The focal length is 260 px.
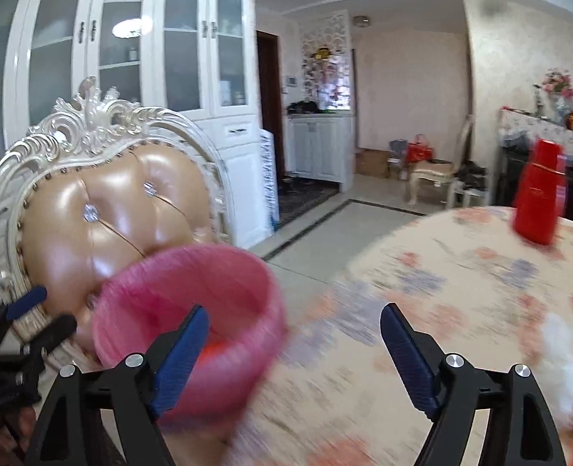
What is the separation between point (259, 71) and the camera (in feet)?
8.911

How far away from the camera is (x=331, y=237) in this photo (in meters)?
2.135

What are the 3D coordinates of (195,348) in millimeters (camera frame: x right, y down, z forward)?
(-38, 47, 94)

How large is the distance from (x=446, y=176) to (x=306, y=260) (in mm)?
1681

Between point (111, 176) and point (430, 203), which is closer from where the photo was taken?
point (111, 176)

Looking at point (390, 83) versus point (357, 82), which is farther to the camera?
point (357, 82)

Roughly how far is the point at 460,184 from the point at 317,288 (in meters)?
1.654

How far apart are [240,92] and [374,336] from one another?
1747 mm

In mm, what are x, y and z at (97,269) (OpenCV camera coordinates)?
(-271, 49, 294)

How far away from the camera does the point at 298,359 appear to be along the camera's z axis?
0.774 feet

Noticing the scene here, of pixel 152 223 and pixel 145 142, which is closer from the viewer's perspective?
pixel 152 223

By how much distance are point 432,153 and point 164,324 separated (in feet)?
13.009

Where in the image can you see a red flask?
[540,191]

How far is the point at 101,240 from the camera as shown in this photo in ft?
0.998

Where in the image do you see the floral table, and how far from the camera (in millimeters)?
(439, 279), 327 millimeters

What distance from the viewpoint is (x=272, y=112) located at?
3037mm

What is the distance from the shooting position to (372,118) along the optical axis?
3712mm

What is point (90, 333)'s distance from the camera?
283 mm

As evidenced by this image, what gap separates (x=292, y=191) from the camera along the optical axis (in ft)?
10.481
